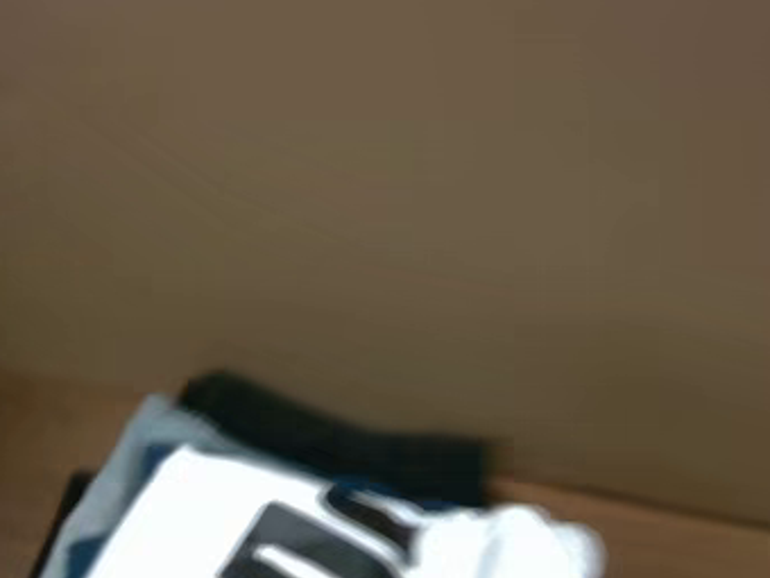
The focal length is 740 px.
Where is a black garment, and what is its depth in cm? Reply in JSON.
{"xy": [431, 465], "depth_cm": 47.9}
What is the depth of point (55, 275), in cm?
46.7
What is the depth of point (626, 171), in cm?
31.9
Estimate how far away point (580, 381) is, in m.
0.428
